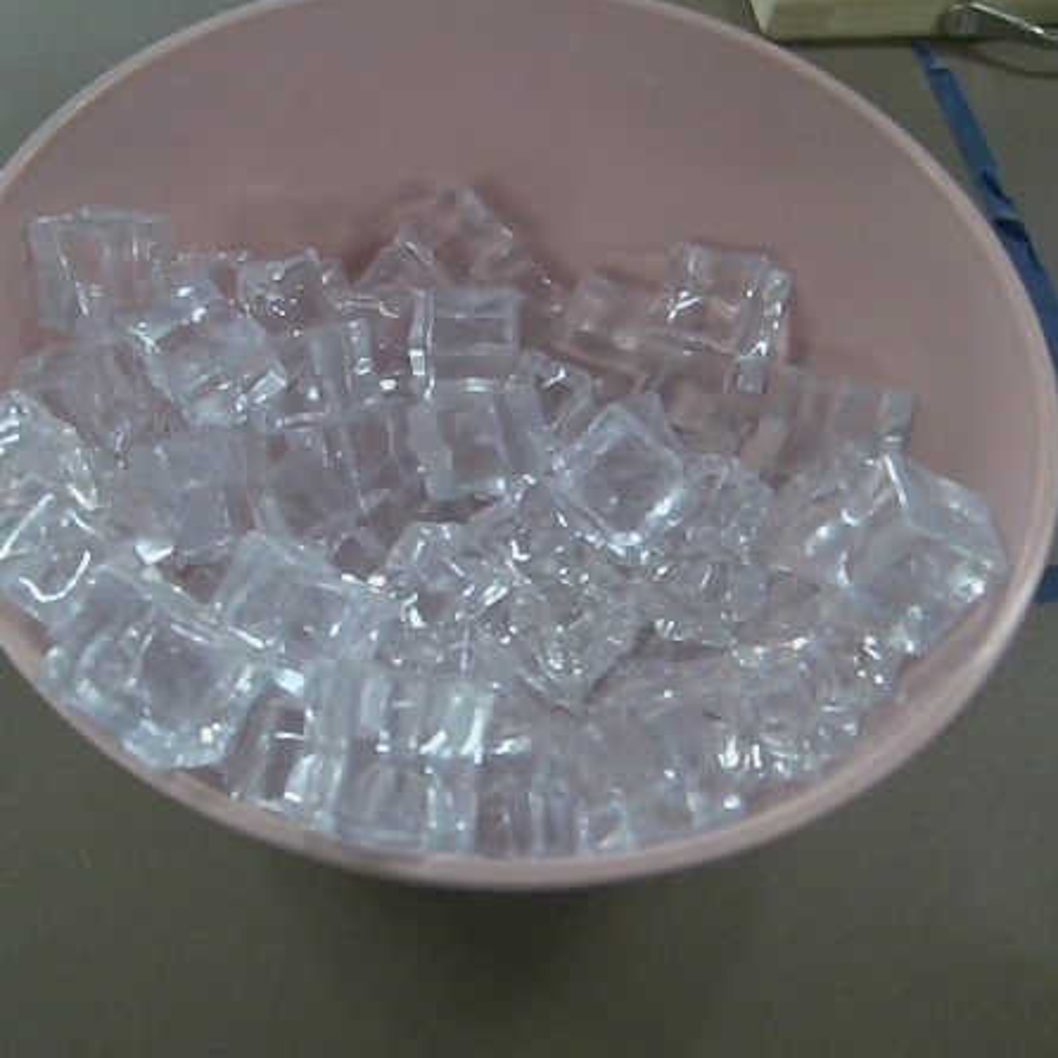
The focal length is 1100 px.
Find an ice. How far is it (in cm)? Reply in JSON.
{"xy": [98, 257], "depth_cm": 23.5}
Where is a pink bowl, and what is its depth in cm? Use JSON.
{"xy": [625, 126], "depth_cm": 26.1}
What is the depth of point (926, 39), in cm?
39.7
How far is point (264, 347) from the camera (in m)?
0.24
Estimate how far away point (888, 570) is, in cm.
18.8
